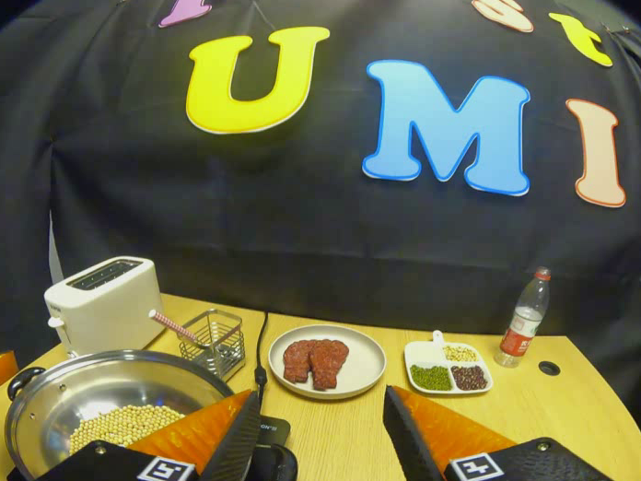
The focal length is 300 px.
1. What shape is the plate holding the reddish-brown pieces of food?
Round
2. is the camera less than 20 centimetres away from the pot near (95, 390)
Return a boolean.
false
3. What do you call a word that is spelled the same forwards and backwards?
It is called a palindrome.
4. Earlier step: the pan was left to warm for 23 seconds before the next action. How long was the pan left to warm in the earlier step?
It was left to warm for 23 seconds.
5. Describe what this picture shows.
Two gripper fingers with orange inner pads face a wooden table holding a metal pan of pale yellow beans, a toaster, a wire basket, a plate of reddish-brown food, a divided dish and a bottle, with colorful letters on a black cloth behind.
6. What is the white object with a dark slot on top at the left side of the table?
It is a toaster.
7. How far away does the surface at (277, 134) sit from the point where this was shot? I need it in centimetres. Reply in plain English.
Close to 55.1 centimetres.
8. closer to camera: the surface at (518, 158) or the surface at (169, 378)? Reply in plain English.
The surface at (169, 378) is in front.
9. Which of these two is further from the camera: the spot near (275, 431), the bottle near (522, 319)? Reply in plain English.
I'd go with the bottle.
